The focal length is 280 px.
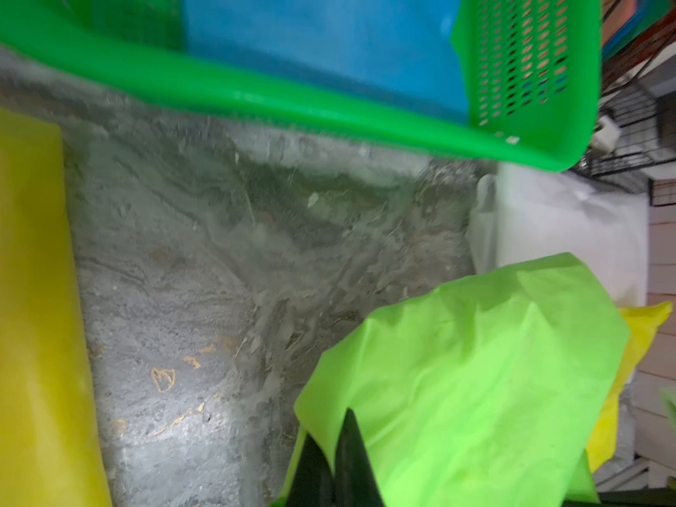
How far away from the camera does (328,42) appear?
8.13 inches

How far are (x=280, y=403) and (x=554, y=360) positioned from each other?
0.17 meters

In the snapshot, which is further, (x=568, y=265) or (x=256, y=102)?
(x=568, y=265)

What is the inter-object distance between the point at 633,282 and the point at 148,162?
529 millimetres

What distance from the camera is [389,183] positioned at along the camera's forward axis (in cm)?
25.2

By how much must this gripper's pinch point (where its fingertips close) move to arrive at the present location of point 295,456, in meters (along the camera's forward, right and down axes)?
(-0.019, -0.010, 0.000)

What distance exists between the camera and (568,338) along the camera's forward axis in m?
0.14

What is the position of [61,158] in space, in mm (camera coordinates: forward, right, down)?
(147, -145, -47)

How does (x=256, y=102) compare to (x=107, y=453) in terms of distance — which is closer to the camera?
(x=256, y=102)

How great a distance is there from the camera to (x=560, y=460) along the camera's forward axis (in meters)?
0.15

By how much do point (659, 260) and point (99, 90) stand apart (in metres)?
0.79

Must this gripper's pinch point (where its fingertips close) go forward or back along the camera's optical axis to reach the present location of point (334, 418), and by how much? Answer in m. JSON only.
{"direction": "back", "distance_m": 0.017}

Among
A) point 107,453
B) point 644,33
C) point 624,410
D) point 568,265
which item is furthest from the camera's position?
point 624,410

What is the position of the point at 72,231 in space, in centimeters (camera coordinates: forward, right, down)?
(16.0, -15.2, -1.2)

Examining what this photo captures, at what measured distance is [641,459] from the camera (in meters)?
0.49

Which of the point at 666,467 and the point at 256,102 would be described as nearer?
the point at 256,102

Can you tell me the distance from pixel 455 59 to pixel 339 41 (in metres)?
0.12

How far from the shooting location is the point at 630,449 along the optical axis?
48.3 centimetres

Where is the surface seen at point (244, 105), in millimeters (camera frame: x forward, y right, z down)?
(112, -37, -55)

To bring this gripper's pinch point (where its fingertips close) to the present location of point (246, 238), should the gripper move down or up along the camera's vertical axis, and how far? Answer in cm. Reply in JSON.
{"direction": "up", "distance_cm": 6.1}

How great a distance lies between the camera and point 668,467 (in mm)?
476

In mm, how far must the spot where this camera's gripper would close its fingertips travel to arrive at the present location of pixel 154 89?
123

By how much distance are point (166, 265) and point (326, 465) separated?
0.16 meters

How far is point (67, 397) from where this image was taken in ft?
0.47

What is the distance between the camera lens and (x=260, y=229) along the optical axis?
204 mm

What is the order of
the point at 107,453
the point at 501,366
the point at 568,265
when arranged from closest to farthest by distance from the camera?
the point at 501,366, the point at 568,265, the point at 107,453

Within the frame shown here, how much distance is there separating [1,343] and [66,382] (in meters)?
0.03
